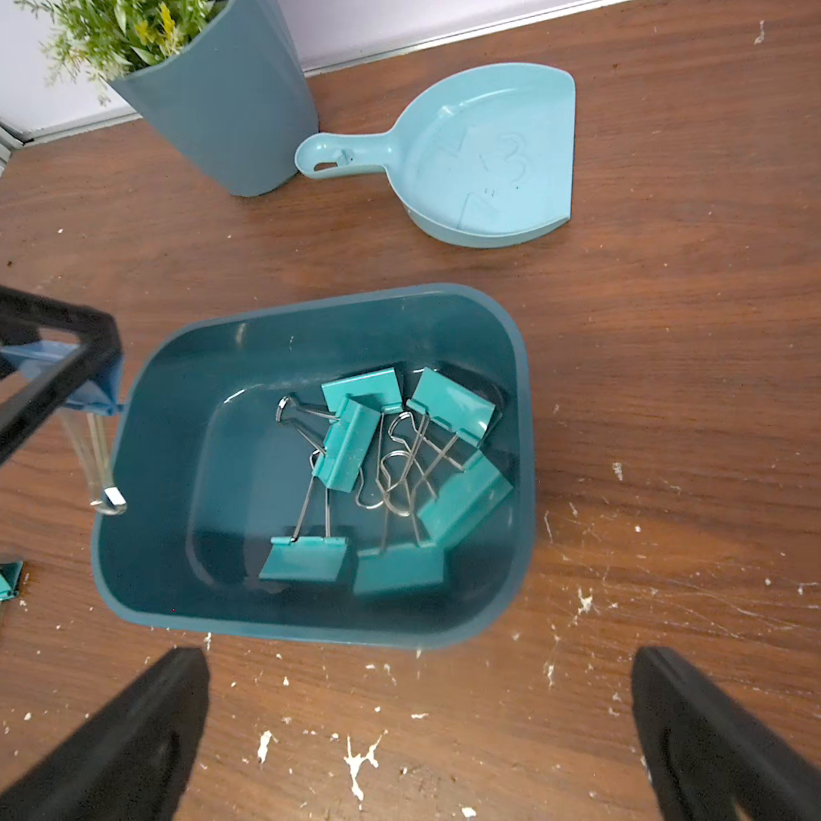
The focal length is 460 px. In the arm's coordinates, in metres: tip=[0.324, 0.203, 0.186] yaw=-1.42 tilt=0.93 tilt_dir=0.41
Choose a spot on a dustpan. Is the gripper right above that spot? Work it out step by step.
Dustpan: at (472, 155)
Going straight down, the gripper lands at: (498, 652)
Gap right in the picture ≈ 0.010 m, after correcting for the viewing angle (in raw pixels, the point is left of the landing spot)
Gap up in the picture ≈ 0.317 m
Picture right, in the arm's axes = (cos(yaw), sin(yaw)) = (cos(-1.42), sin(-1.42)) = (0.150, -0.989)
Picture up, in the arm's axes = (-sin(yaw), cos(yaw)) = (0.989, 0.150)
Move = gap right · picture right + gap up · picture up = 0.010 · (0.150, -0.989) + 0.317 · (0.989, 0.150) = (0.315, 0.038) m
Target = tip + move = (0.324, 0.203) + (0.315, 0.038) = (0.639, 0.241) m
Distance to move = √(0.315² + 0.038²) = 0.317 m
Lined up (within 0.02 m)? 0.317 ≥ 0.02, so no
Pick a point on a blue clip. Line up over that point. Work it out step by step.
Blue clip: at (102, 397)
Going straight down, the gripper lands at: (498, 652)
Gap right in the picture ≈ -0.139 m
Gap up in the picture ≈ 0.091 m
Picture right, in the arm's axes = (cos(yaw), sin(yaw)) = (cos(-1.42), sin(-1.42)) = (0.150, -0.989)
Picture up, in the arm's axes = (-sin(yaw), cos(yaw)) = (0.989, 0.150)
Move = gap right · picture right + gap up · picture up = -0.139 · (0.150, -0.989) + 0.091 · (0.989, 0.150) = (0.069, 0.151) m
Target = tip + move = (0.324, 0.203) + (0.069, 0.151) = (0.393, 0.354) m
Distance to move = √(0.069² + 0.151²) = 0.166 m
Already lined up (within 0.02 m)? 0.166 ≥ 0.02, so no
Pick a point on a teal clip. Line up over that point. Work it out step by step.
Teal clip: at (449, 517)
Going straight down, the gripper lands at: (498, 652)
Gap right in the picture ≈ -0.019 m
Gap up in the picture ≈ 0.063 m
Picture right, in the arm's axes = (cos(yaw), sin(yaw)) = (cos(-1.42), sin(-1.42)) = (0.150, -0.989)
Picture up, in the arm's axes = (-sin(yaw), cos(yaw)) = (0.989, 0.150)
Move = gap right · picture right + gap up · picture up = -0.019 · (0.150, -0.989) + 0.063 · (0.989, 0.150) = (0.059, 0.028) m
Target = tip + move = (0.324, 0.203) + (0.059, 0.028) = (0.383, 0.231) m
Distance to move = √(0.059² + 0.028²) = 0.065 m
Already lined up (within 0.02 m)? 0.065 ≥ 0.02, so no
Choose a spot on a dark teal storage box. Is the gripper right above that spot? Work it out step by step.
Dark teal storage box: at (212, 468)
Going straight down, the gripper lands at: (498, 652)
Gap right in the picture ≈ -0.192 m
Gap up in the picture ≈ 0.107 m
Picture right, in the arm's axes = (cos(yaw), sin(yaw)) = (cos(-1.42), sin(-1.42)) = (0.150, -0.989)
Picture up, in the arm's axes = (-sin(yaw), cos(yaw)) = (0.989, 0.150)
Move = gap right · picture right + gap up · picture up = -0.192 · (0.150, -0.989) + 0.107 · (0.989, 0.150) = (0.077, 0.206) m
Target = tip + move = (0.324, 0.203) + (0.077, 0.206) = (0.401, 0.409) m
Distance to move = √(0.077² + 0.206²) = 0.220 m
Lined up (within 0.02 m)? 0.220 ≥ 0.02, so no
